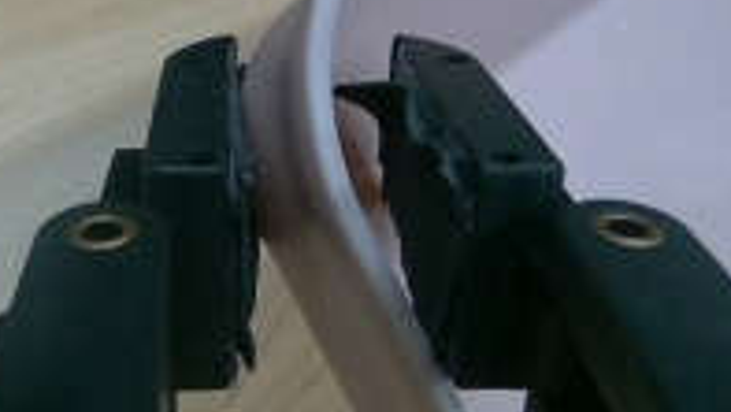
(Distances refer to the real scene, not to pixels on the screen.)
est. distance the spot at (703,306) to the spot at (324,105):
4.5 cm
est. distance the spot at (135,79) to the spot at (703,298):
25.7 cm
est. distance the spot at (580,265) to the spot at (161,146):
4.3 cm
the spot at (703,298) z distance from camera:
7.2 cm
